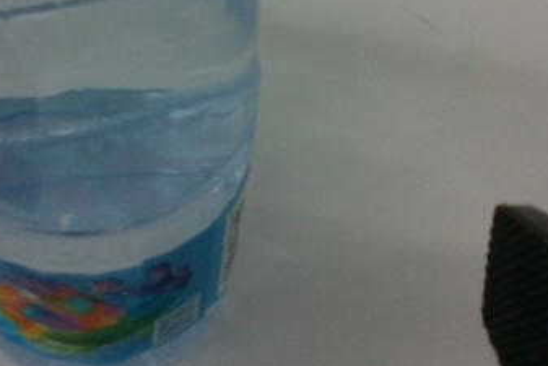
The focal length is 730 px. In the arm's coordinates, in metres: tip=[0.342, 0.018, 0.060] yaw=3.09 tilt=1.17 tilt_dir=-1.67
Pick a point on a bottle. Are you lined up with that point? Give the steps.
Bottle: pixel (80, 77)
Where the gripper would land if lowered straight down: below the image
Offset right in the image: about -0.042 m
Offset up in the image: about 0.114 m
Image right, in the arm's axes = (cos(yaw), sin(yaw)) = (cos(3.09), sin(3.09)) = (-0.999, 0.052)
Image up, in the arm's axes = (-sin(yaw), cos(yaw)) = (-0.052, -0.999)
Move = offset right * image right + offset up * image up = -0.042 * (-0.999, 0.052) + 0.114 * (-0.052, -0.999) = (0.036, -0.116) m
New position = tip + move = (0.342, 0.018) + (0.036, -0.116) = (0.378, -0.098) m
Distance to move = sqrt(0.036^2 + (-0.116)^2) = 0.121 m
Lined up (within 0.02 m)? 0.121 >= 0.02, so no
